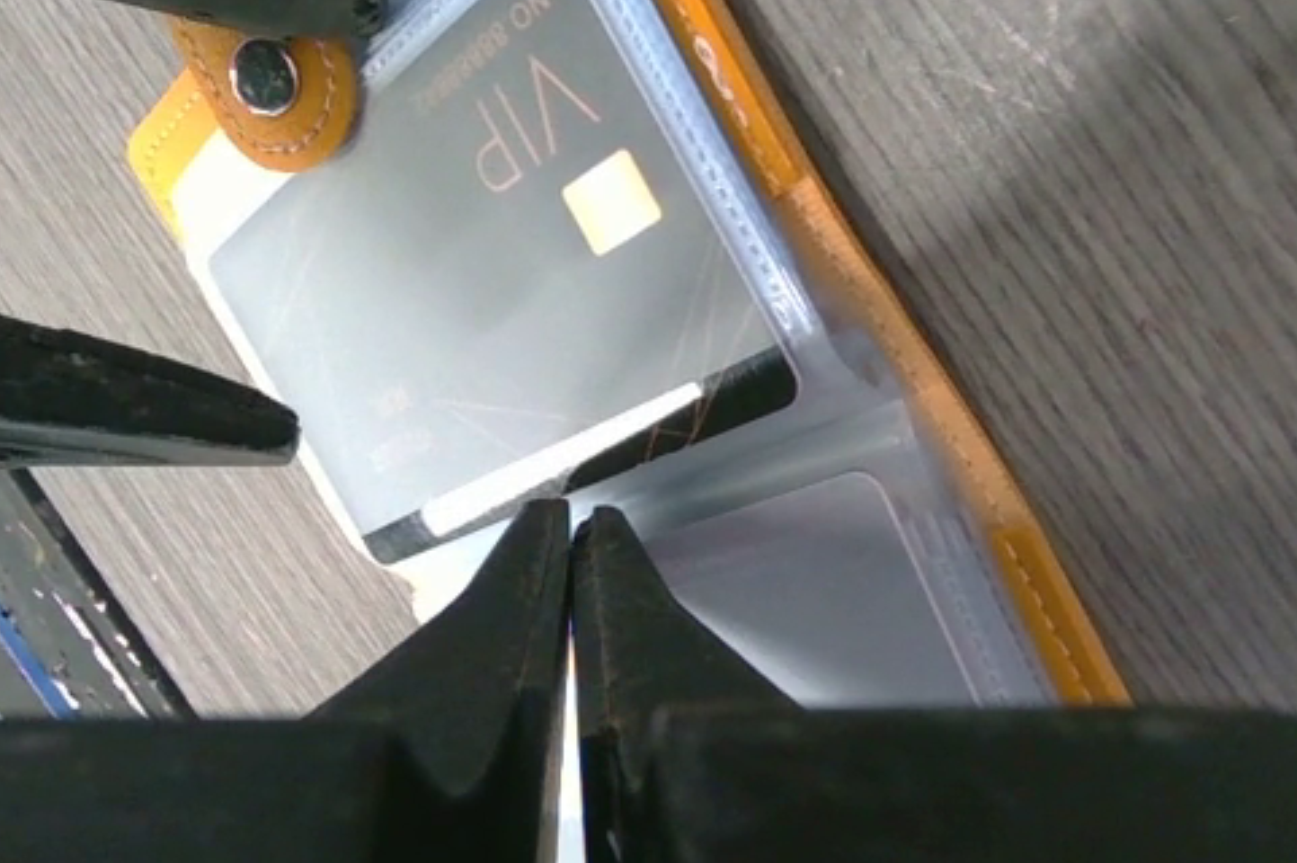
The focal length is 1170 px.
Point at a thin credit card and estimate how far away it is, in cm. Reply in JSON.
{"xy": [481, 284], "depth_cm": 14.0}
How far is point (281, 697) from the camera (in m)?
0.245
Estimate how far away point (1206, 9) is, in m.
0.094
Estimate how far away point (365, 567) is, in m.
0.204
